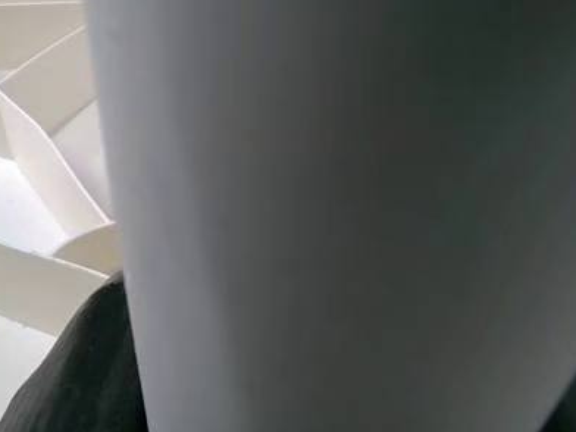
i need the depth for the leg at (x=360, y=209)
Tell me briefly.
Roughly 4.4 cm from the viewpoint.
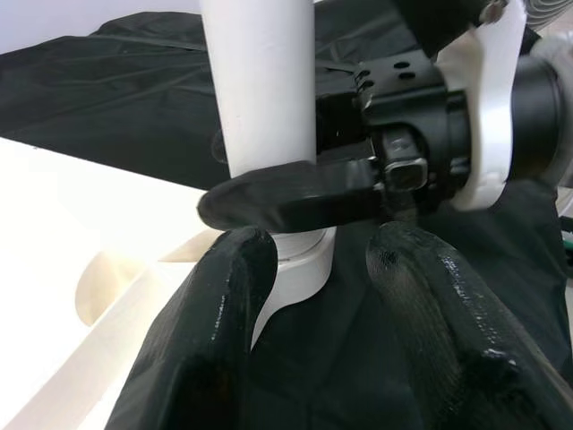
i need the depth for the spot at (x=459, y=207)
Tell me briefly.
Roughly 13.7 cm from the viewpoint.
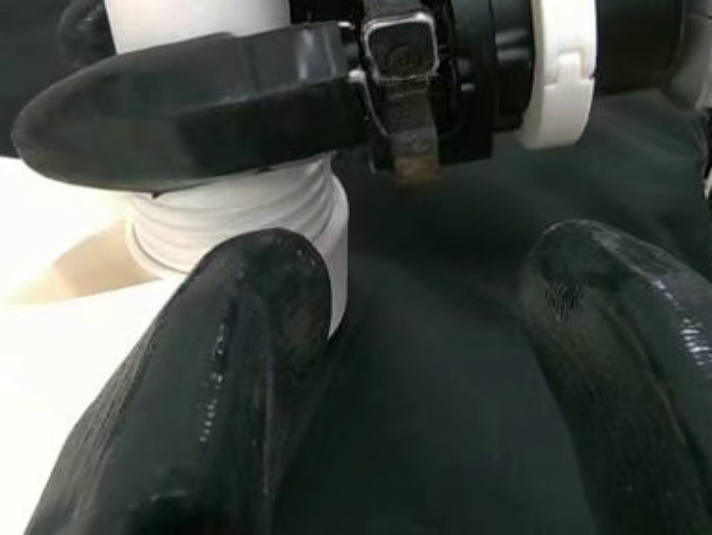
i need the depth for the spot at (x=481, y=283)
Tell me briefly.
Roughly 20.3 cm from the viewpoint.
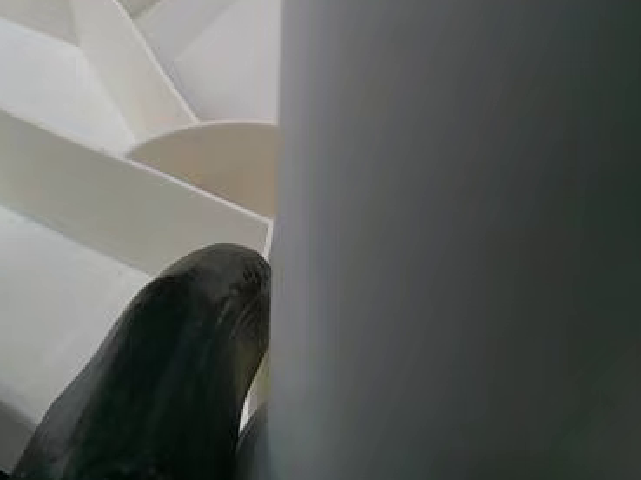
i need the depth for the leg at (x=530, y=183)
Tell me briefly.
Roughly 4.5 cm from the viewpoint.
